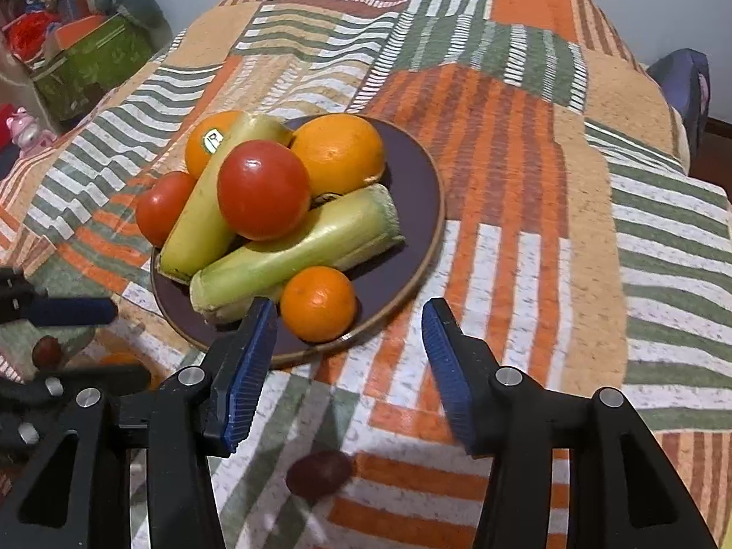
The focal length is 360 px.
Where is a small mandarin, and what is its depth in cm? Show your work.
Location: (318, 303)
Endpoints: (304, 270), (332, 341)
Apparent span = √((332 − 304)² + (341 − 270)²) = 76 px
Real span ≈ 3.4 cm
Distance = focal length × real span ÷ apparent span = 360 × 3.4 ÷ 76 = 16.1 cm
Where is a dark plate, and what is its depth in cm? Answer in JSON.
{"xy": [419, 184], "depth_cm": 21.1}
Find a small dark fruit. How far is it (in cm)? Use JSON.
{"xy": [318, 473], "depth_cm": 11.8}
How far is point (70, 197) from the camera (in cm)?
30.3
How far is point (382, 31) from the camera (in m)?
0.370
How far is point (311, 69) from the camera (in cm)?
37.1
